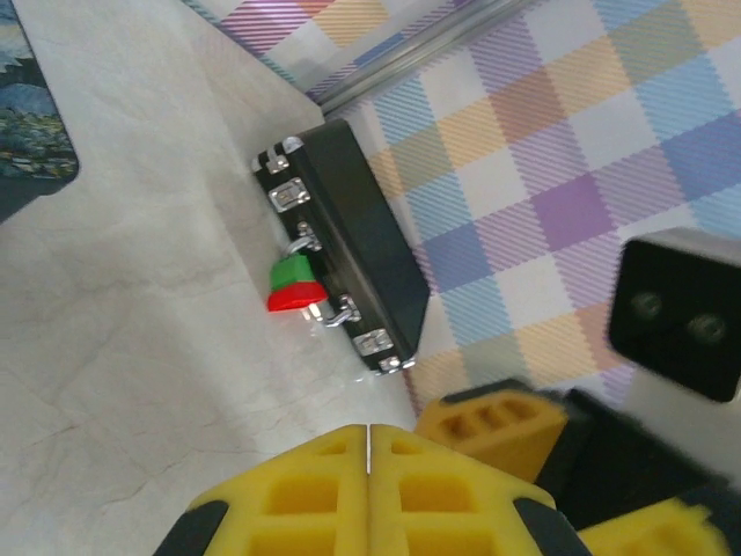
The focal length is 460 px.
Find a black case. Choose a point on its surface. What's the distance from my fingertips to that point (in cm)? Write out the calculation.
Where the fingertips would meet: at (367, 451), depth ~ 9.3 cm
Black case: at (315, 176), depth ~ 48.1 cm
Ahead = object depth - fingertip depth = 48.1 - 9.3 = 38.8 cm
Right of the fingertips ~ -5.2 cm
Down from the fingertips ~ -14.4 cm
Total distance = sqrt(ahead**2 + right**2 + down**2) = sqrt(38.8**2 + (-5.2)**2 + (-14.4)**2) = 41.7 cm
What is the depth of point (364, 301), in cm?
52.2
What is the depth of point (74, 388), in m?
0.253
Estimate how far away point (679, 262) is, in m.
0.128
